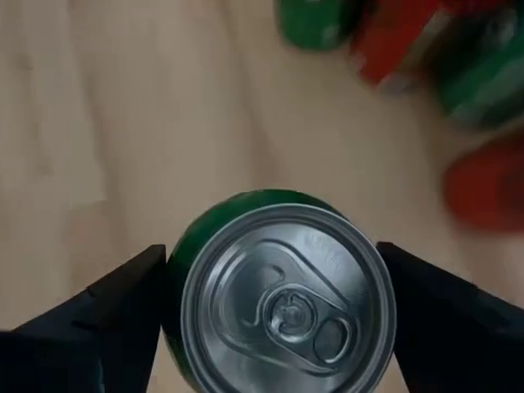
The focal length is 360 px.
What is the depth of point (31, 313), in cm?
30.3
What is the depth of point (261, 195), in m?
0.092
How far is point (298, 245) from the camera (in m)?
0.085
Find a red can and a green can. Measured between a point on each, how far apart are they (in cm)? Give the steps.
Red can: at (509, 190), depth: about 19.6 cm
Green can: at (316, 21), depth: about 25.1 cm
Gap across the image: about 15.4 cm
Depth gap = 25.1 - 19.6 = 5.5 cm
Total distance = sqrt(gap across the image^2 + depth gap^2) = sqrt(15.4^2 + 5.5^2) = 16.4 cm
